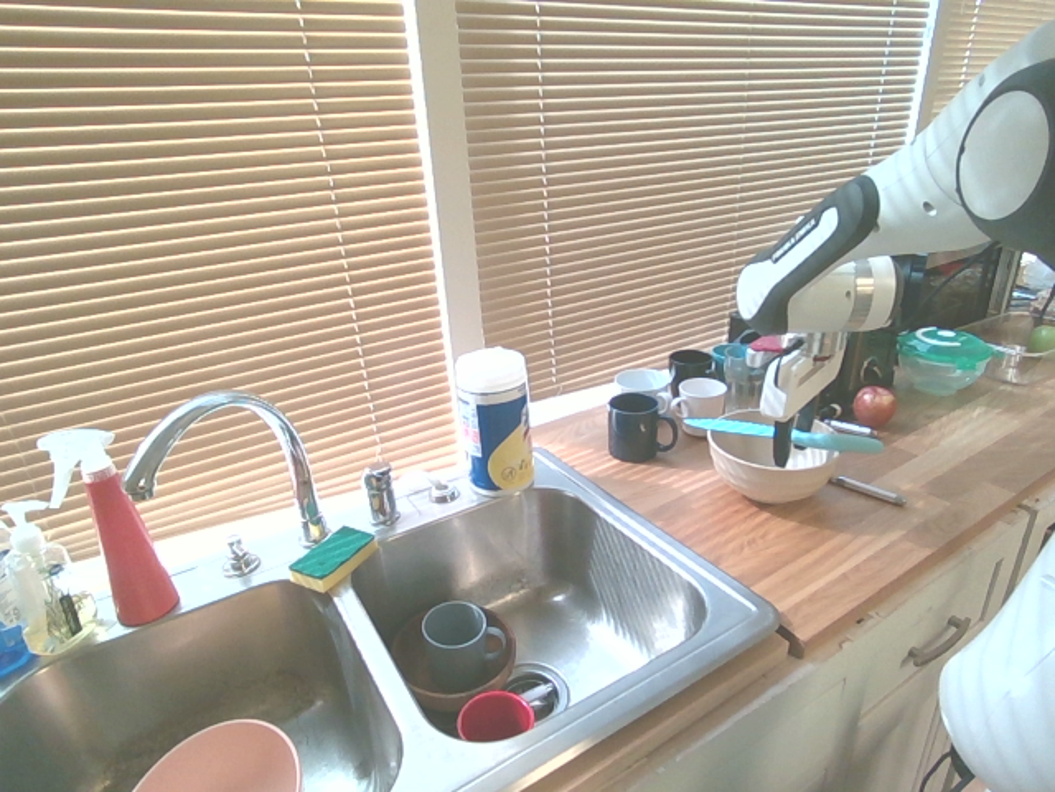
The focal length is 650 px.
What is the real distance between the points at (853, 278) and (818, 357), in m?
0.164
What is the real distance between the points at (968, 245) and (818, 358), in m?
0.320
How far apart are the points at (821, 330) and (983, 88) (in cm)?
32.9
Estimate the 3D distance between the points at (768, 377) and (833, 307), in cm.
13.7
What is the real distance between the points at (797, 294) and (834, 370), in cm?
30.9
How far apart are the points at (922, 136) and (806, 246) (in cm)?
13.5
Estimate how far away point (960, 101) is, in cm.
48.1
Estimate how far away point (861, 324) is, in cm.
74.4
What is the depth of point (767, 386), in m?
0.843
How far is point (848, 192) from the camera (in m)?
0.584
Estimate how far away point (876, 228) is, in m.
0.570
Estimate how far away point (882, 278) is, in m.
0.721
